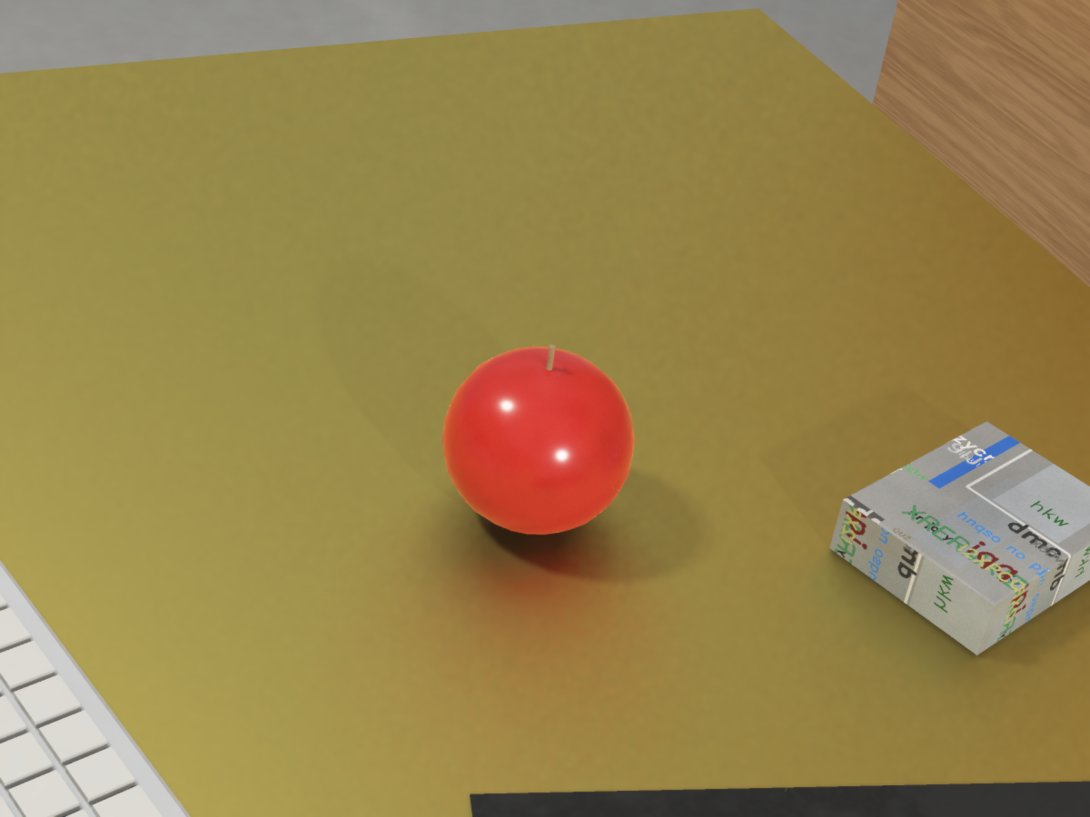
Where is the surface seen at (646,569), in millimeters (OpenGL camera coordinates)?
(40, -63, -721)

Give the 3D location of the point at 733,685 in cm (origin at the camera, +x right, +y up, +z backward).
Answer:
(6.9, -10.2, -67.4)

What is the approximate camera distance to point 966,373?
2.829 ft

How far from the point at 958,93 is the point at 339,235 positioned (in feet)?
1.622

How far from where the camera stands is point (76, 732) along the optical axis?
0.596m

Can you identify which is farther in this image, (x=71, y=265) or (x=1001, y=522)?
(x=71, y=265)

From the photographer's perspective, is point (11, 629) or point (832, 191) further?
point (832, 191)

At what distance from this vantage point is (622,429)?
0.705m

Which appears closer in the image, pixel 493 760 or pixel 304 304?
pixel 493 760

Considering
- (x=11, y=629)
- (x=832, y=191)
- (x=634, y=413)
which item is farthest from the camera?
(x=832, y=191)

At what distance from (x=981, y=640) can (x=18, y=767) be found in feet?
1.157

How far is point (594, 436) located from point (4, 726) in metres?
0.235

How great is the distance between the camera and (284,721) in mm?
634

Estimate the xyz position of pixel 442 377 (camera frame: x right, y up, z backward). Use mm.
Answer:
(-45, 14, -810)

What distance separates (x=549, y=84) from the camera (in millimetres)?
1055

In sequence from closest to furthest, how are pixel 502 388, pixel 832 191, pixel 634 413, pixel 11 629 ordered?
pixel 11 629 → pixel 502 388 → pixel 634 413 → pixel 832 191

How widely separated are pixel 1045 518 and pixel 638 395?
186 millimetres

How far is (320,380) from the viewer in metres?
0.797

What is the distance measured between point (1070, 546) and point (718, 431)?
15.9 centimetres

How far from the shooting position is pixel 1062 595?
734mm

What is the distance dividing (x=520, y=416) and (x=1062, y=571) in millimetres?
222

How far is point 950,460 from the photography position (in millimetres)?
758

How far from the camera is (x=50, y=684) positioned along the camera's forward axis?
0.612 metres
